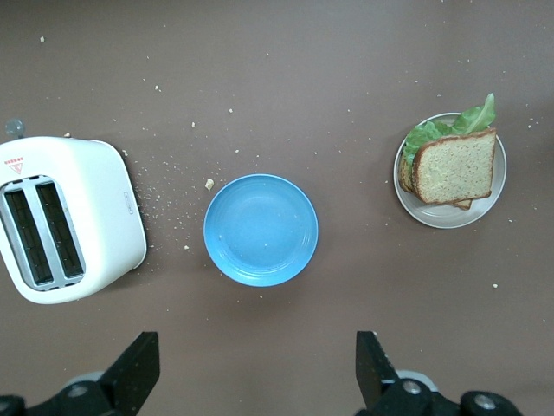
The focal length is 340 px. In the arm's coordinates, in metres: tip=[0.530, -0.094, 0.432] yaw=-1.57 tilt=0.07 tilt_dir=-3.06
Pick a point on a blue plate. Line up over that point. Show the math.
Blue plate: pixel (260, 223)
Going straight down, the gripper lands at: (272, 208)
Error right in the image ≈ -0.021 m
Error up in the image ≈ -0.027 m
Image right, in the arm's axes = (cos(yaw), sin(yaw)) = (cos(-1.57), sin(-1.57)) = (0.001, -1.000)
Image up, in the arm's axes = (-sin(yaw), cos(yaw)) = (1.000, 0.001)
Move = error right * image right + error up * image up = -0.021 * (0.001, -1.000) + (-0.027) * (1.000, 0.001) = (-0.027, 0.021) m
New position = tip + move = (0.530, -0.094) + (-0.027, 0.021) = (0.503, -0.073) m
Length of the move = sqrt((-0.027)^2 + 0.021^2) = 0.034 m
Lined up to begin with (within 0.02 m)? 0.034 >= 0.02, so no
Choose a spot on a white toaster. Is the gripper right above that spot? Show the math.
White toaster: pixel (72, 233)
Going straight down, the gripper lands at: (272, 208)
Error right in the image ≈ -0.257 m
Error up in the image ≈ -0.004 m
Image right, in the arm's axes = (cos(yaw), sin(yaw)) = (cos(-1.57), sin(-1.57)) = (0.001, -1.000)
Image up, in the arm's axes = (-sin(yaw), cos(yaw)) = (1.000, 0.001)
Move = error right * image right + error up * image up = -0.257 * (0.001, -1.000) + (-0.004) * (1.000, 0.001) = (-0.004, 0.257) m
New position = tip + move = (0.530, -0.094) + (-0.004, 0.257) = (0.526, 0.163) m
Length of the move = sqrt((-0.004)^2 + 0.257^2) = 0.257 m
Lined up (within 0.02 m)? 0.257 >= 0.02, so no
